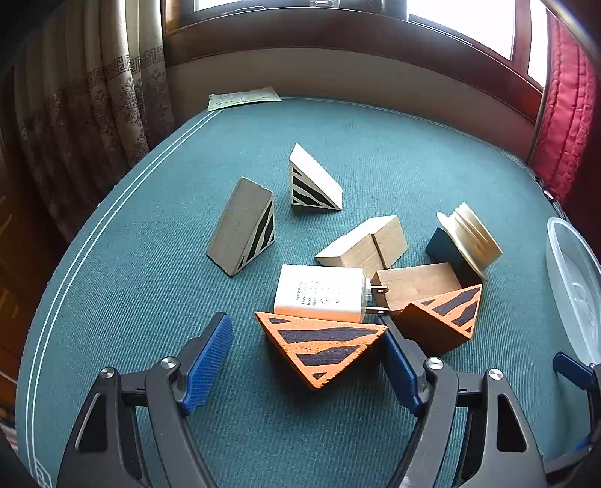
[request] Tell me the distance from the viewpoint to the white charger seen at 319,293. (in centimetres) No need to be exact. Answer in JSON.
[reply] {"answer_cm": 11}
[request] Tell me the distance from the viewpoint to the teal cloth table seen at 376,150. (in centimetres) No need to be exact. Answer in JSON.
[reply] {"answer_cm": 25}
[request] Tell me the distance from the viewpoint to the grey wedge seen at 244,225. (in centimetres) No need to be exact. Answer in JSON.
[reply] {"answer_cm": 14}
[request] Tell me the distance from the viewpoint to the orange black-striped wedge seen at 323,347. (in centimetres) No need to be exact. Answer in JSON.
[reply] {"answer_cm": 8}
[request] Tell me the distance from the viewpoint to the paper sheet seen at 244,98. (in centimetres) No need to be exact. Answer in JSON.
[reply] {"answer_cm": 38}
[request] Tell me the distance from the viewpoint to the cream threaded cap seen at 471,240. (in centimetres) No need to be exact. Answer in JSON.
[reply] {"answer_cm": 12}
